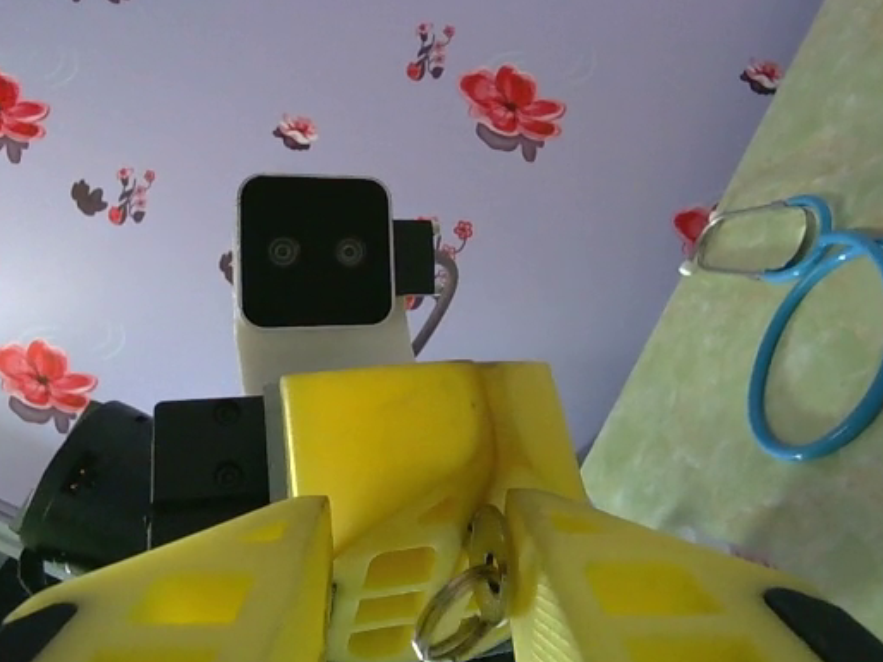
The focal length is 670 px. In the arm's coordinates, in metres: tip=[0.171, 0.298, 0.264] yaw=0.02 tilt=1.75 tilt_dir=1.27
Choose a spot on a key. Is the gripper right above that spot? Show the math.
Key: at (490, 545)
Where the gripper would land: right of the image
Offset right in the image ≈ 0.002 m
Offset up in the image ≈ 0.001 m
Image right, in the arm's axes = (cos(yaw), sin(yaw)) = (cos(0.02), sin(0.02)) = (1.000, 0.020)
Image up, in the arm's axes = (-sin(yaw), cos(yaw)) = (-0.020, 1.000)
Move = offset right * image right + offset up * image up = 0.002 * (1.000, 0.020) + 0.001 * (-0.020, 1.000) = (0.002, 0.001) m
Goal = tip + move = (0.171, 0.298) + (0.002, 0.001) = (0.173, 0.299) m
Distance to move = sqrt(0.002^2 + 0.001^2) = 0.002 m
Lined up (within 0.02 m)? 0.002 < 0.02, so yes
